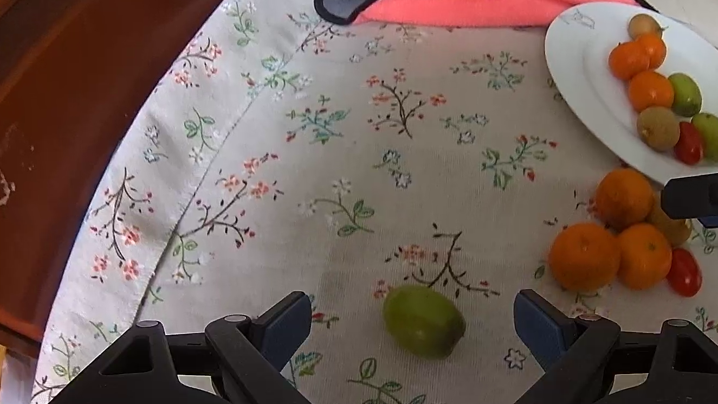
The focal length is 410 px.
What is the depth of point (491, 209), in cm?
20.6
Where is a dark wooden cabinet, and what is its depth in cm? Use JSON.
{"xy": [88, 15], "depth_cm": 14.8}
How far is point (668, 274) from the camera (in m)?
0.177
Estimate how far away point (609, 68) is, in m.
0.265
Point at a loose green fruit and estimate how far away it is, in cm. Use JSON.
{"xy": [422, 328], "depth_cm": 15.4}
